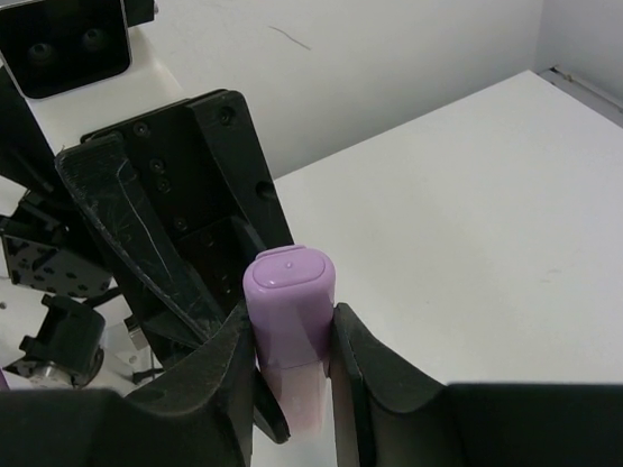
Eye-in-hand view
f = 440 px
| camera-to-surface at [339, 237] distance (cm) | 61 |
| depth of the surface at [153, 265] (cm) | 15 |
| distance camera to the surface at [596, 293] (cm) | 46 |
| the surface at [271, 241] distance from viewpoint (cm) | 17 |
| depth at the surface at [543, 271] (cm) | 50 |
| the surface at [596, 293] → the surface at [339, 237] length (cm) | 30 |
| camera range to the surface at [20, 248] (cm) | 26 |
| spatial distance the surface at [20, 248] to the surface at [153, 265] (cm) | 16 |
